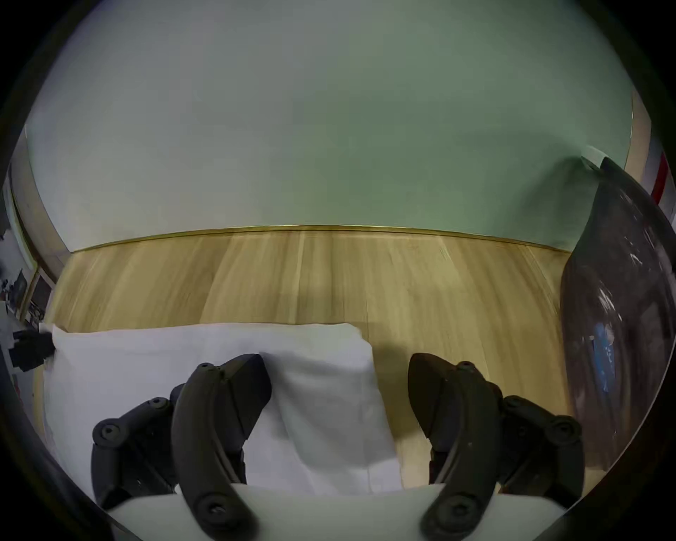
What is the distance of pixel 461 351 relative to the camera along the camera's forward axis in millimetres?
120

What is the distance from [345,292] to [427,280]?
0.232 feet

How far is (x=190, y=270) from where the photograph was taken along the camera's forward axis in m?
0.16

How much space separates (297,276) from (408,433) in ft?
0.46

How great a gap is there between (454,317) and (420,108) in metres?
0.15

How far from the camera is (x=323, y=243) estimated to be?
0.18 meters

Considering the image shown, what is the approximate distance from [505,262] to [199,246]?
334 millimetres

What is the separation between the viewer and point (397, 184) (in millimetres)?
146

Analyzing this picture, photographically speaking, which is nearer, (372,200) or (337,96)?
(337,96)

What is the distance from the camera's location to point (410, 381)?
10.4 cm

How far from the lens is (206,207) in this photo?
16.1 cm

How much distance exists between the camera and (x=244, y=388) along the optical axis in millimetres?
80

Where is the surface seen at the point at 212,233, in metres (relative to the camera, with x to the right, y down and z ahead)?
(-0.137, -0.040, 0.188)

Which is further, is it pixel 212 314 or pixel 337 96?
pixel 212 314

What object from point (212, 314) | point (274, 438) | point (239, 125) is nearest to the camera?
point (274, 438)

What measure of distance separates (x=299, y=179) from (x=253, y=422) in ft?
0.54

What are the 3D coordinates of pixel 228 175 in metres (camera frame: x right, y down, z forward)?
(-0.091, -0.079, 0.138)

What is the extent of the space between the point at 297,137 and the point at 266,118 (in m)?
0.03

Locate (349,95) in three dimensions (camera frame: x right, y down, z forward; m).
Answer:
(0.007, -0.113, 0.096)

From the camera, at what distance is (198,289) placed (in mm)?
149

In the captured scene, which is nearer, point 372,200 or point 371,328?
point 371,328

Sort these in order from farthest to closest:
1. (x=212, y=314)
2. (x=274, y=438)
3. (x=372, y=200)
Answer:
(x=372, y=200) → (x=212, y=314) → (x=274, y=438)

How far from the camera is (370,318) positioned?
0.14 meters
